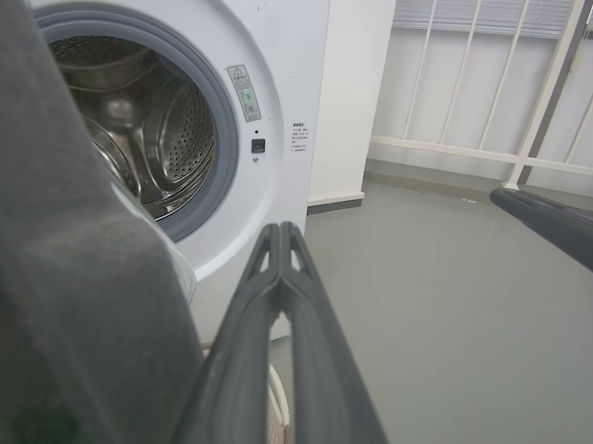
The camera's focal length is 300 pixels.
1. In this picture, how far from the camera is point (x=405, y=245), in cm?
about 117.0 centimeters
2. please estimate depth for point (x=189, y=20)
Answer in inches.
about 14.3 inches
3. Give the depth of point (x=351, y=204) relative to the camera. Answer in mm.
about 1423 millimeters
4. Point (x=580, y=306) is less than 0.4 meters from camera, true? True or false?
false
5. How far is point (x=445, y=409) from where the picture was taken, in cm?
about 62.5 centimeters
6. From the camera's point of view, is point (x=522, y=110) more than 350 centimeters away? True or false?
false
